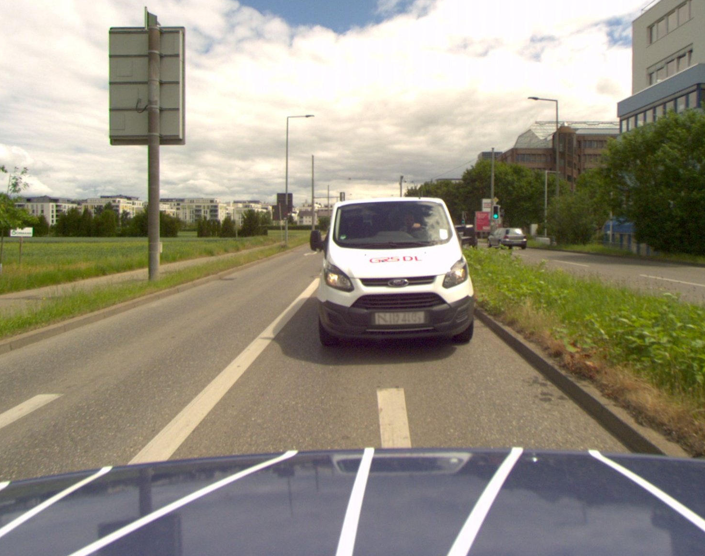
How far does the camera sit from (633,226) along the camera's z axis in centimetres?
1895

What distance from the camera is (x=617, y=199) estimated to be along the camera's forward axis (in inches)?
767

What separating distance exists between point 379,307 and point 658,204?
1675 cm

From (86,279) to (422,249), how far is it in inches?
745

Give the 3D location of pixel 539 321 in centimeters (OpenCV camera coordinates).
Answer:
(257, 57, 596)

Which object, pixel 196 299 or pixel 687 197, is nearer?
pixel 196 299

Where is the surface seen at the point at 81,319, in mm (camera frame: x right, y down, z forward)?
(-4637, 665, 7862)

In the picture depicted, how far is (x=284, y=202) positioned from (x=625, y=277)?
25.6 m

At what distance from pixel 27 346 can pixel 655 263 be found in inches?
781

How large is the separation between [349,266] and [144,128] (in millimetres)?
10391

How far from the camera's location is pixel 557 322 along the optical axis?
564 cm

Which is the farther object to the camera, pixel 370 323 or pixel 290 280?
pixel 290 280

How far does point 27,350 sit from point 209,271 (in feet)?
25.8

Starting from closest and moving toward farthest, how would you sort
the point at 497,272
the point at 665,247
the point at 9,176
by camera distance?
the point at 497,272 → the point at 665,247 → the point at 9,176

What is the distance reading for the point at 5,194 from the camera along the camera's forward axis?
762 inches

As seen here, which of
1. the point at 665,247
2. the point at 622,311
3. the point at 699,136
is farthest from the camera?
the point at 665,247

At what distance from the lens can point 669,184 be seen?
54.0ft

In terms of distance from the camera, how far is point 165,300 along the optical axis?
10.4 metres

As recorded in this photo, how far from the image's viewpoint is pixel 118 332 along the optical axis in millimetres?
7659

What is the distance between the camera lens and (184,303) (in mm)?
10345

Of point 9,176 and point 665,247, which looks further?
point 9,176

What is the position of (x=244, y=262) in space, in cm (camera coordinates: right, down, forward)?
(-428, -70, 1780)

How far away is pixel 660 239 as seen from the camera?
18789mm
